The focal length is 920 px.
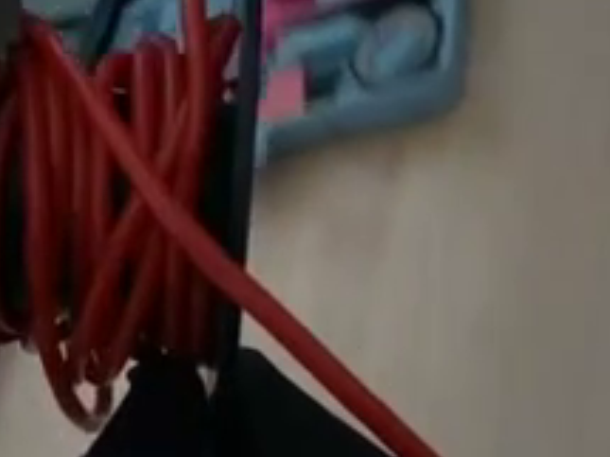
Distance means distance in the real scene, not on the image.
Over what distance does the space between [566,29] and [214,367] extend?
340 mm

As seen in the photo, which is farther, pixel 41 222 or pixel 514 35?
pixel 514 35

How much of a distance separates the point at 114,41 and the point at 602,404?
1.142 feet

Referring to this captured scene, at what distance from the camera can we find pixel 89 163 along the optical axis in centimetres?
10.5

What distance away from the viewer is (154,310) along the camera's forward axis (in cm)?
10.3

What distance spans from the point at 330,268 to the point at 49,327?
298 mm

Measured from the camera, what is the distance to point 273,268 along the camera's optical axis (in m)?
0.415

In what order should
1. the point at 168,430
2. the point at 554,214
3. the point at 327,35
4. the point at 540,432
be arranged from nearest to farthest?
the point at 168,430, the point at 540,432, the point at 554,214, the point at 327,35

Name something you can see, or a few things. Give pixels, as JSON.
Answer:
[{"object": "red cord", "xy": [72, 200]}]

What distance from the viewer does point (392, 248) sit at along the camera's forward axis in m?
0.389

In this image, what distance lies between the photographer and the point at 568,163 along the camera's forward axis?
369mm

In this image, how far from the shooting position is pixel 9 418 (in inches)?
17.58

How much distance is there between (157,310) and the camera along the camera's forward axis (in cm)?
10.3

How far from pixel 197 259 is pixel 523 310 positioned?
0.870 feet

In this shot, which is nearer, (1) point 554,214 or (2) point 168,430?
(2) point 168,430

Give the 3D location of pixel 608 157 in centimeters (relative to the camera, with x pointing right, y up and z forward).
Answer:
(10.9, 2.6, 36.3)

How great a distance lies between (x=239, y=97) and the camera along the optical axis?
10.6 cm

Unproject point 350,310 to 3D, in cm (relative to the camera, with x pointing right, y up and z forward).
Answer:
(1.6, -3.3, 38.3)
